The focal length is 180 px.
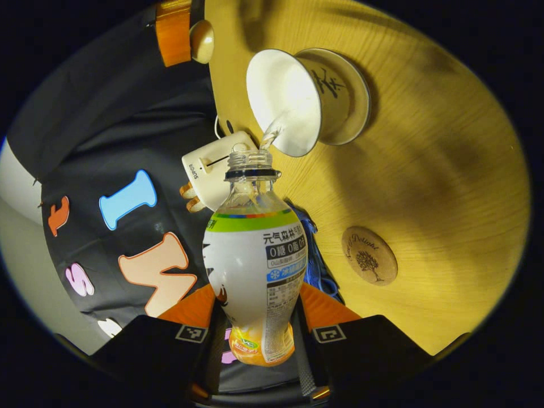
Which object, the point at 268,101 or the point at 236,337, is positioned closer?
the point at 236,337

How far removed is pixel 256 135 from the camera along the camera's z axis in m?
0.36

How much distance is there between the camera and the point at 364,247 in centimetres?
20.0

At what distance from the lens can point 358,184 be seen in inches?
6.72

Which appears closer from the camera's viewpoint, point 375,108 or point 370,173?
point 375,108

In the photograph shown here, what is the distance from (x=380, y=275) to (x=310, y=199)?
16.9 cm

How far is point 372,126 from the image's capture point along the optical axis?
11.7 cm

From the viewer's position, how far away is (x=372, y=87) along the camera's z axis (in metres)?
0.09

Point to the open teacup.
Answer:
(289, 102)

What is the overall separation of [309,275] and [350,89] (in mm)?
342

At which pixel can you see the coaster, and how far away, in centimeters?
(369, 255), 19.5 centimeters

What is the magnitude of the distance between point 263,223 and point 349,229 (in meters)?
0.17

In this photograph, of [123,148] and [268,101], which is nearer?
[268,101]

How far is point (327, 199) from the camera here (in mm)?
242

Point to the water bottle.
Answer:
(256,272)

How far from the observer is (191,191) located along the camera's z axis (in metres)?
0.40

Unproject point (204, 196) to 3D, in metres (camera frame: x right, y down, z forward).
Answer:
(-0.144, -0.018, 0.368)

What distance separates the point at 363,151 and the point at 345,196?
0.07 metres

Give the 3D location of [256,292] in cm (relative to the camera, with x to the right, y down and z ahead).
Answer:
(-0.7, 5.0, 8.0)

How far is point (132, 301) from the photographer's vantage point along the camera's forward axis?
44.0 cm
